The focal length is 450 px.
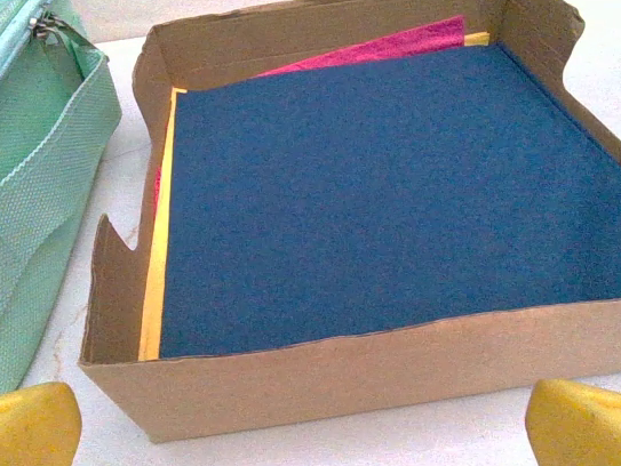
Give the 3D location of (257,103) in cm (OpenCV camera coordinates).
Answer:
(-3.0, -7.4, 25.6)

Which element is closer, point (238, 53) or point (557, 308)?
point (557, 308)

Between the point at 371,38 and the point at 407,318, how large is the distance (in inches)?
7.15

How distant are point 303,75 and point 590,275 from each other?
0.184m

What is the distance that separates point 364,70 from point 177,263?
16.2 centimetres

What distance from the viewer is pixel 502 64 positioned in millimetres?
263

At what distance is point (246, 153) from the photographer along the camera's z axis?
0.751 feet

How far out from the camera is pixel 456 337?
4.61 inches

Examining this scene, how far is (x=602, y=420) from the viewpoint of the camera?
0.074 meters

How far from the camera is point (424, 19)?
26.9cm

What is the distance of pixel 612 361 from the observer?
0.146 m

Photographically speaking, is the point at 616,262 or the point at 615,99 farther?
the point at 615,99

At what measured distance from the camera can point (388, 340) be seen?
0.371 ft

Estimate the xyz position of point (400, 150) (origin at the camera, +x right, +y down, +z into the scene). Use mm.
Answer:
(44, -41, 223)

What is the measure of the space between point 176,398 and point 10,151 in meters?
0.117

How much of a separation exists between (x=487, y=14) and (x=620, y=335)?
21.1cm

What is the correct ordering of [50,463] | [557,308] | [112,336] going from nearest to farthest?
[50,463]
[557,308]
[112,336]

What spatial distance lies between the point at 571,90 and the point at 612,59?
0.049m

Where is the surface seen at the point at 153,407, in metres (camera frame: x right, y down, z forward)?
(-0.045, 0.051, 0.128)

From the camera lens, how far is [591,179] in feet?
0.654

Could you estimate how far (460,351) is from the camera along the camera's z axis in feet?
0.407

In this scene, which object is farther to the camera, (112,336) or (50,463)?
(112,336)

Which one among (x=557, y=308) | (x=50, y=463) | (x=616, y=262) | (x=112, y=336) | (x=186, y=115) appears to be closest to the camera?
(x=50, y=463)
